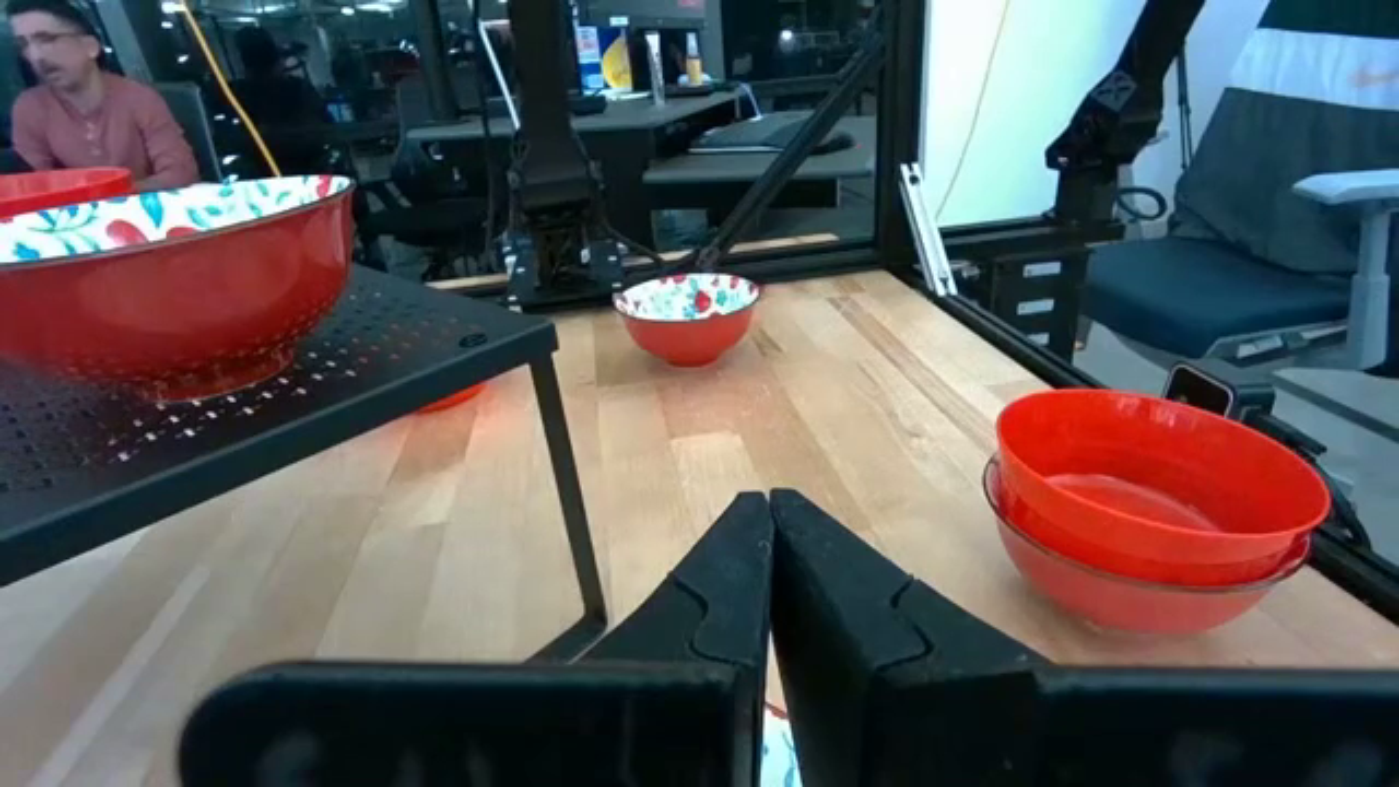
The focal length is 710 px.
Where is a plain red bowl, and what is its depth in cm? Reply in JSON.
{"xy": [1144, 477], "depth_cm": 33.7}
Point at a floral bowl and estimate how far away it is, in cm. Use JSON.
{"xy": [167, 285], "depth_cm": 18.9}
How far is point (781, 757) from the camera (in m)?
0.245
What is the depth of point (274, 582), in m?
0.377
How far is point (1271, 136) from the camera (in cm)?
166.0
